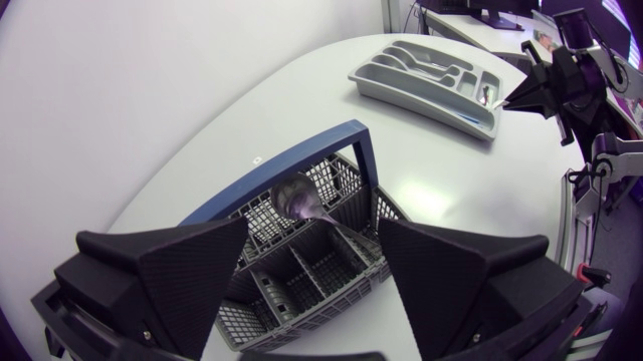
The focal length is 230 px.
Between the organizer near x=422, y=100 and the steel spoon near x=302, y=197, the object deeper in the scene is the organizer.
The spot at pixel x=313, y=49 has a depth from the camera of 849 mm.
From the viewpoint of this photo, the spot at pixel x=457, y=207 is 309 mm away.
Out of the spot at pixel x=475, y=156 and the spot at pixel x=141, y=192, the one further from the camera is the spot at pixel x=141, y=192.
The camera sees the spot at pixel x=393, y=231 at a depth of 91 mm.
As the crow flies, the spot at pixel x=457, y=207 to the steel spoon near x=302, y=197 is 269 mm.
